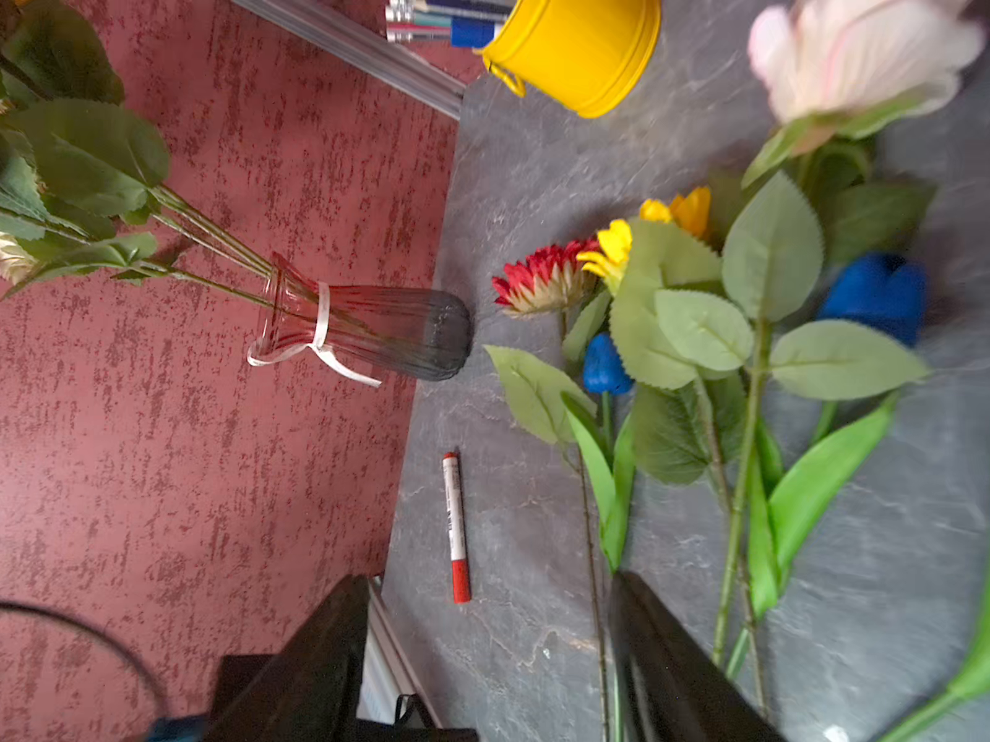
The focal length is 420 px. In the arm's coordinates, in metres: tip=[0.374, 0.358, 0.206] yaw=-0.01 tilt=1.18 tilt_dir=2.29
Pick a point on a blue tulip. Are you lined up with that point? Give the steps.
Blue tulip: pixel (880, 289)
Going straight down, the gripper lands at: (835, 552)
Gap right in the image: about 0.044 m
Gap up in the image: about 0.096 m
Image right, in the arm's axes = (cos(yaw), sin(yaw)) = (cos(-0.01), sin(-0.01)) = (1.000, -0.010)
Image up, in the arm's axes = (-sin(yaw), cos(yaw)) = (0.010, 1.000)
Move = gap right * image right + gap up * image up = 0.044 * (1.000, -0.010) + 0.096 * (0.010, 1.000) = (0.045, 0.096) m
Goal = tip + move = (0.374, 0.358) + (0.045, 0.096) = (0.419, 0.454) m
Length of the move = sqrt(0.045^2 + 0.096^2) = 0.106 m
Lined up (within 0.02 m)? 0.106 >= 0.02, so no
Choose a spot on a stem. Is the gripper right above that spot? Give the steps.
Stem: pixel (921, 720)
Going straight down, the gripper lands at: (835, 552)
Gap right in the image: about 0.017 m
Gap up in the image: about -0.054 m
Image right, in the arm's axes = (cos(yaw), sin(yaw)) = (cos(-0.01), sin(-0.01)) = (1.000, -0.010)
Image up, in the arm's axes = (-sin(yaw), cos(yaw)) = (0.010, 1.000)
Move = gap right * image right + gap up * image up = 0.017 * (1.000, -0.010) + (-0.054) * (0.010, 1.000) = (0.016, -0.054) m
Goal = tip + move = (0.374, 0.358) + (0.016, -0.054) = (0.390, 0.304) m
Length of the move = sqrt(0.016^2 + (-0.054)^2) = 0.056 m
Lined up (within 0.02 m)? 0.056 >= 0.02, so no
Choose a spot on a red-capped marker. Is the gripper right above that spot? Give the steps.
Red-capped marker: pixel (450, 457)
Going straight down, the gripper lands at: (835, 552)
Gap right in the image: about -0.342 m
Gap up in the image: about 0.062 m
Image right, in the arm's axes = (cos(yaw), sin(yaw)) = (cos(-0.01), sin(-0.01)) = (1.000, -0.010)
Image up, in the arm's axes = (-sin(yaw), cos(yaw)) = (0.010, 1.000)
Move = gap right * image right + gap up * image up = -0.342 * (1.000, -0.010) + 0.062 * (0.010, 1.000) = (-0.341, 0.065) m
Goal = tip + move = (0.374, 0.358) + (-0.341, 0.065) = (0.033, 0.423) m
Length of the move = sqrt((-0.341)^2 + 0.065^2) = 0.347 m
Lined up (within 0.02 m)? 0.347 >= 0.02, so no
